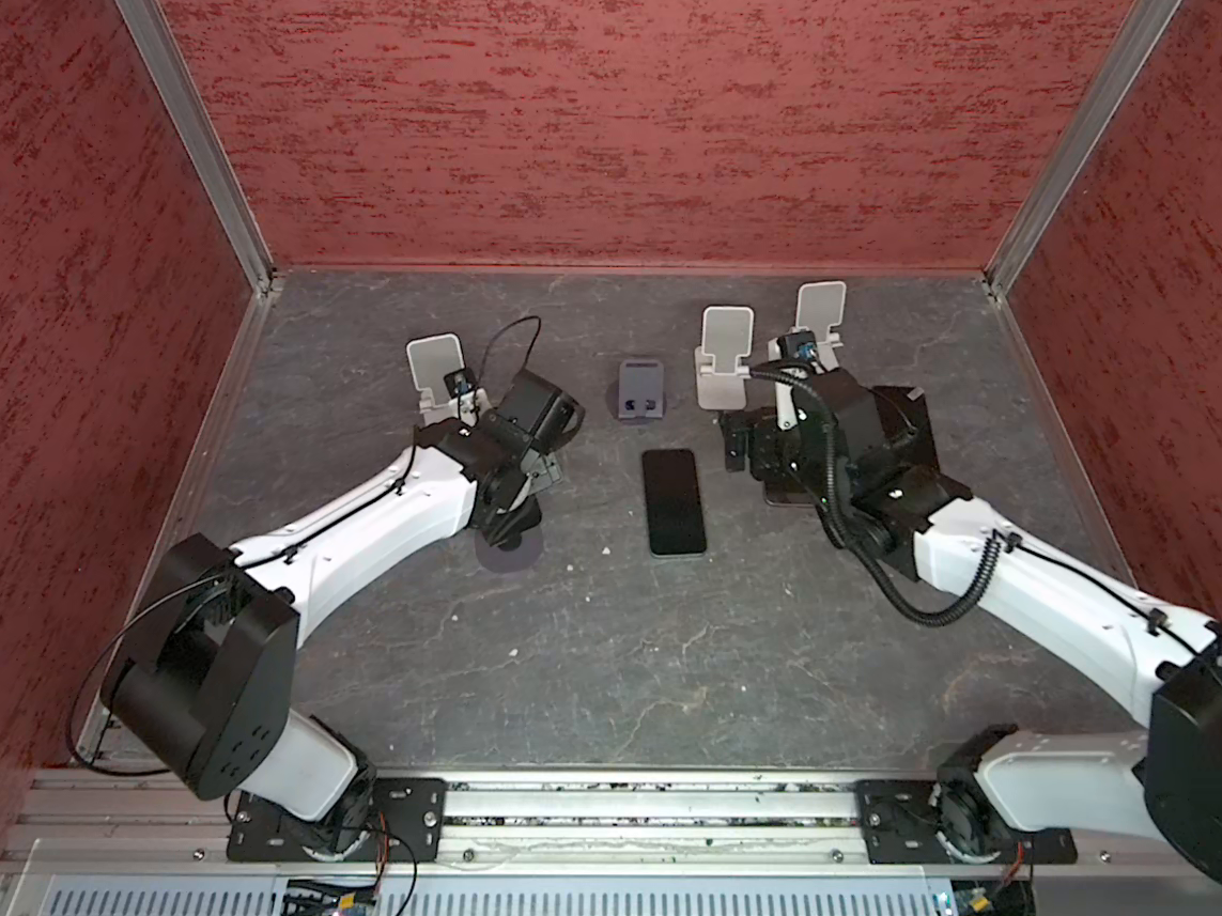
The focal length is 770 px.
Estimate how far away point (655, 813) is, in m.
0.770
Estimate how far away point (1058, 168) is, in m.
1.084
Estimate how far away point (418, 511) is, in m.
0.555
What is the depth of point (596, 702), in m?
0.830
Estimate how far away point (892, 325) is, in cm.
117.5
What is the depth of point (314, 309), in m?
1.185
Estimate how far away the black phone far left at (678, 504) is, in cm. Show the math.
Edges: (678, 456), (678, 553)
Real size ≈ 12.6 cm
Size in the image = 553 - 456 = 97 px
Distance = focal length × real size / size in the image = 770 × 12.6 / 97 = 100.0 cm
